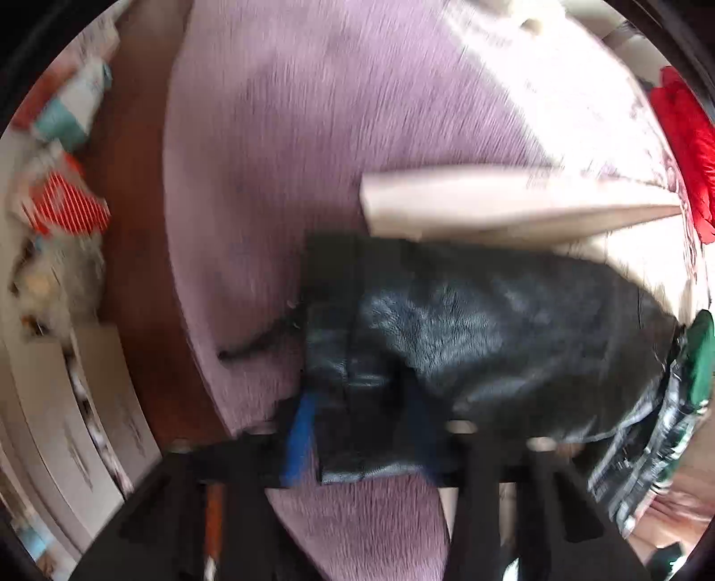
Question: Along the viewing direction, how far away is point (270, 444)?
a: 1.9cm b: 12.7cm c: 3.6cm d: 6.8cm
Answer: d: 6.8cm

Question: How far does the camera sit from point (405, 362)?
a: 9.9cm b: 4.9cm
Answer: a: 9.9cm

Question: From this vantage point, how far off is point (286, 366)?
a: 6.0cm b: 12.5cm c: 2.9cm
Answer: b: 12.5cm

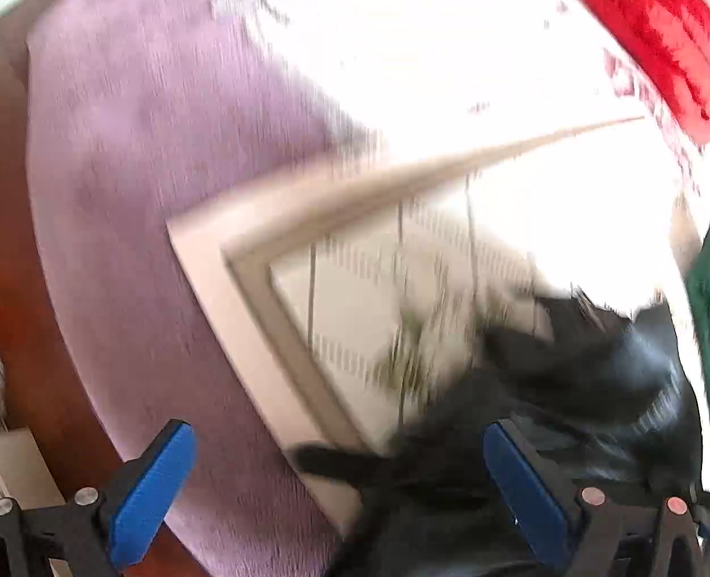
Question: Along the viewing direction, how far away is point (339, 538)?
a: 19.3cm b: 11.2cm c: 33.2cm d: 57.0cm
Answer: a: 19.3cm

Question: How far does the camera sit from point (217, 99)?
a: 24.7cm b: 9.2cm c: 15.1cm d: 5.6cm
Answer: a: 24.7cm

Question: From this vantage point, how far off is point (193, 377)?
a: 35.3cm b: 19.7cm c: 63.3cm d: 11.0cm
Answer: b: 19.7cm

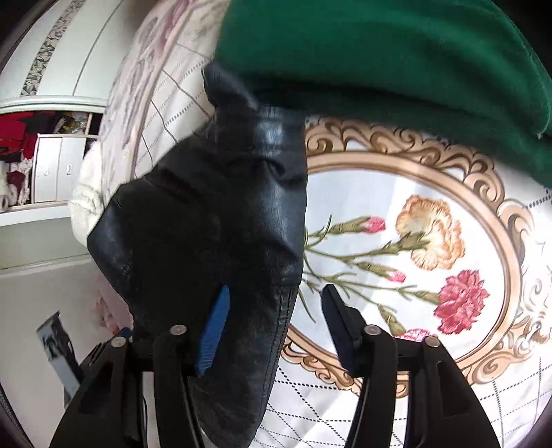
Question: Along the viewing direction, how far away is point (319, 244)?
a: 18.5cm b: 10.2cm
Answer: a: 18.5cm

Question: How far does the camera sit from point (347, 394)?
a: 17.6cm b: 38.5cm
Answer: a: 17.6cm

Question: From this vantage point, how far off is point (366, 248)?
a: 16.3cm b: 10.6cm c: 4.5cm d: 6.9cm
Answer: a: 16.3cm

